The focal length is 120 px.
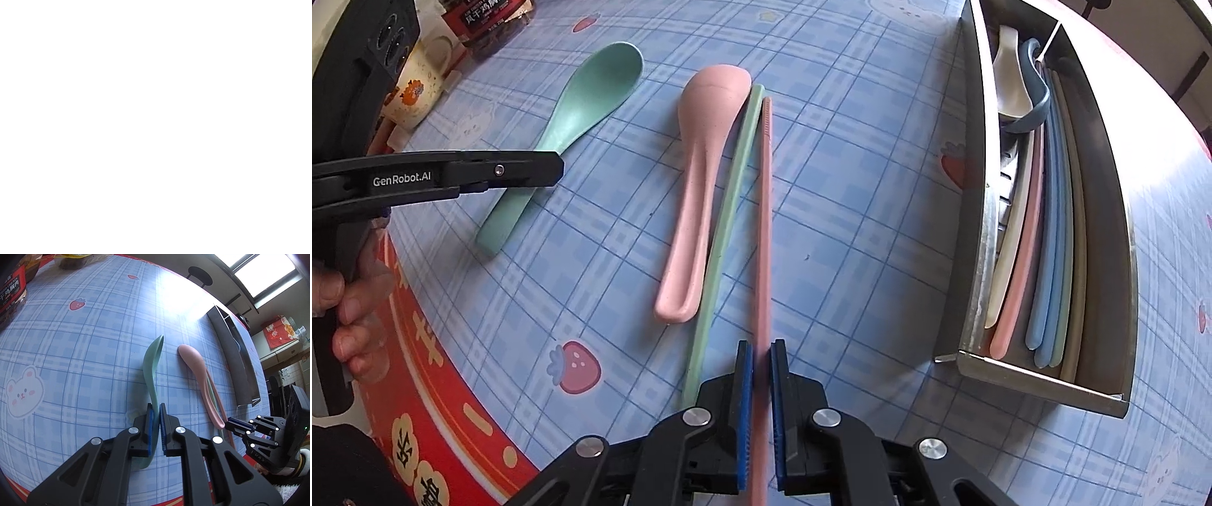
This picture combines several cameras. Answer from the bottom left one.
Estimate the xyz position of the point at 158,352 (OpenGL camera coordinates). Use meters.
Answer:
(0.003, 0.027, -0.125)

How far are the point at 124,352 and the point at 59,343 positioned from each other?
3.30 inches

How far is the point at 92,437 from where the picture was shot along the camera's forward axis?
9.3cm

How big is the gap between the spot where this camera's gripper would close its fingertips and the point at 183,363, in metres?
0.084

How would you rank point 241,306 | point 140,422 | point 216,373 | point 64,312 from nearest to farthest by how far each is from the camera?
point 140,422 < point 64,312 < point 216,373 < point 241,306

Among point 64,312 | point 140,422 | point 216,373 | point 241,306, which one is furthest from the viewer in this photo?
point 241,306

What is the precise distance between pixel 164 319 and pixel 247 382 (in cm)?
21.0

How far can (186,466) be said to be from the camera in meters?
0.048

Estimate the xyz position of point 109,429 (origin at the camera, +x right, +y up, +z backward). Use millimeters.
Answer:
(-45, -50, -104)

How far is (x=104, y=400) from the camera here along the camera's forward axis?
0.365 feet

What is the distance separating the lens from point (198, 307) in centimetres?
27.9

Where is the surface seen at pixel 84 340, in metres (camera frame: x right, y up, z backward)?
(-0.083, 0.044, -0.118)

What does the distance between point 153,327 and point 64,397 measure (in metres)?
0.153

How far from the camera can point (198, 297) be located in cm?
31.7

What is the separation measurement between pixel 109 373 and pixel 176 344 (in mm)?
113

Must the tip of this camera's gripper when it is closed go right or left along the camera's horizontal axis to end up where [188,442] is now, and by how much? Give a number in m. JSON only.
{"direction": "right", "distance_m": 0.021}

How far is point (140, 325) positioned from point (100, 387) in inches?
4.16

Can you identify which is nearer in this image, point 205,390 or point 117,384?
point 117,384

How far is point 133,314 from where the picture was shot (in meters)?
0.162

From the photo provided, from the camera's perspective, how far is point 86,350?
11.6 centimetres

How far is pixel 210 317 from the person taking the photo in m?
0.283

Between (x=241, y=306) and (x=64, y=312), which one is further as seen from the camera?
(x=241, y=306)

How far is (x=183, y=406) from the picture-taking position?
15.2 centimetres

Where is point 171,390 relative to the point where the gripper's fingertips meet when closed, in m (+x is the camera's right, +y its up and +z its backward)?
(0.022, 0.020, -0.021)

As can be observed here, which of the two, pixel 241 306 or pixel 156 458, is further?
pixel 241 306

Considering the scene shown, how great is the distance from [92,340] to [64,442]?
0.115m

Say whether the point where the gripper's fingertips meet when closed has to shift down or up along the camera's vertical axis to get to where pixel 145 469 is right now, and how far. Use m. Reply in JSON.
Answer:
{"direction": "down", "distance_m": 0.067}
